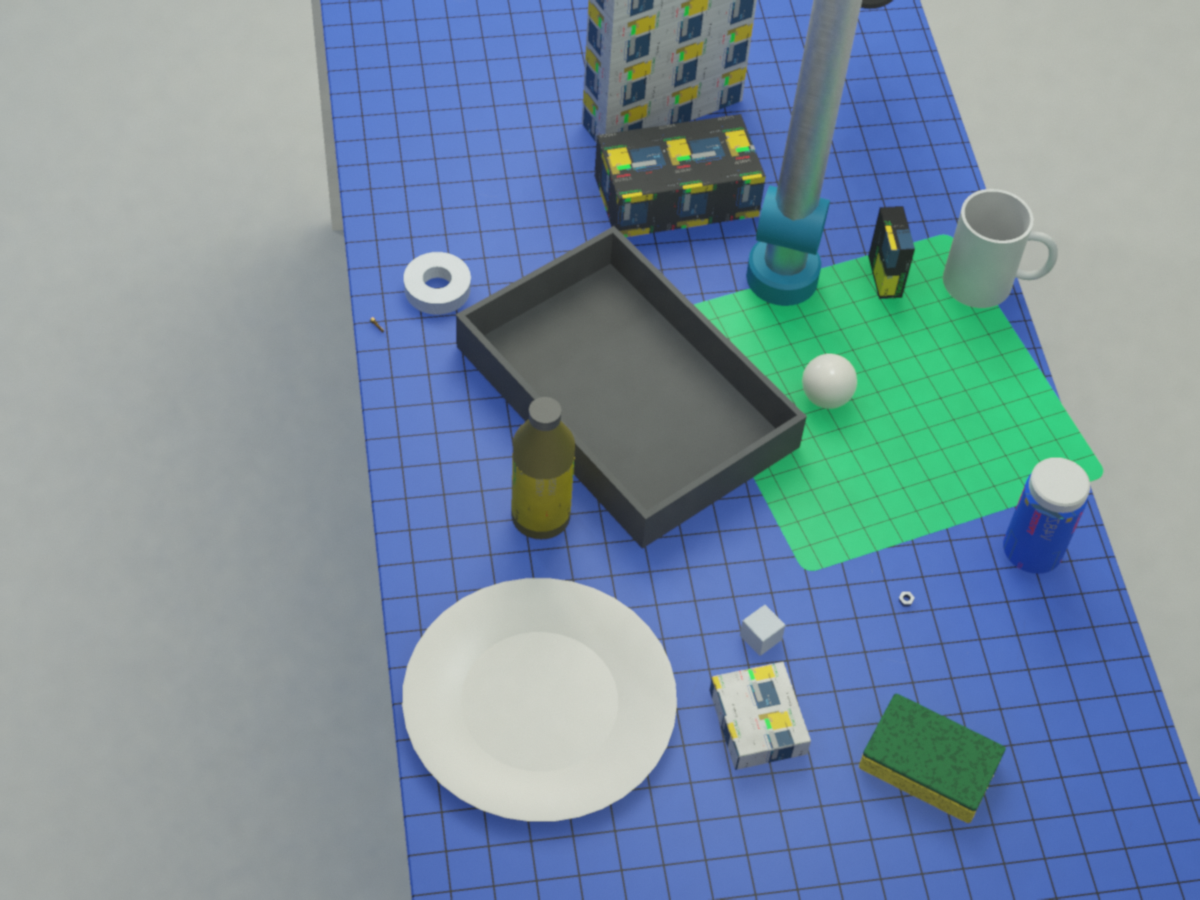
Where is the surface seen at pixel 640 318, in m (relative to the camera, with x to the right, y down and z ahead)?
(0.044, -0.142, 2.150)

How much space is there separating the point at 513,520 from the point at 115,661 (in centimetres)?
99.0

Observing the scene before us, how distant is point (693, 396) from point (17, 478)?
126.7cm

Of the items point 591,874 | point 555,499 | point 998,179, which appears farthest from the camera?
point 998,179

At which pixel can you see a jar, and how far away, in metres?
(1046, 515), 1.903 metres

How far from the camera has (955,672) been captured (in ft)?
6.298

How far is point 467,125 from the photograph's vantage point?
7.572 feet

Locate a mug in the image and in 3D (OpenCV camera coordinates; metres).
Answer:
(992, 249), at (0.414, -0.211, 2.107)

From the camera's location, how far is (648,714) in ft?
6.119

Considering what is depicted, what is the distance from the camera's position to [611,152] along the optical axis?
2.202 metres

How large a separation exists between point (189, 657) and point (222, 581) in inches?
5.05

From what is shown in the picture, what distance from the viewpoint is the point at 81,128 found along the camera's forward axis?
3.333 meters

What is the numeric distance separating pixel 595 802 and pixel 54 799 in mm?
1103

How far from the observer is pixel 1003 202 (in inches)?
84.65

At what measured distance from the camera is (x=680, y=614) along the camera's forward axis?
76.48 inches

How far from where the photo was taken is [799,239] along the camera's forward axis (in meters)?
2.092

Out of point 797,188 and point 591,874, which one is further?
point 797,188

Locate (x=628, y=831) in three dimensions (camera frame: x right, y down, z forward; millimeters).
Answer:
(26, 345, 1808)

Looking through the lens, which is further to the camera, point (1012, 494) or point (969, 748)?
point (1012, 494)
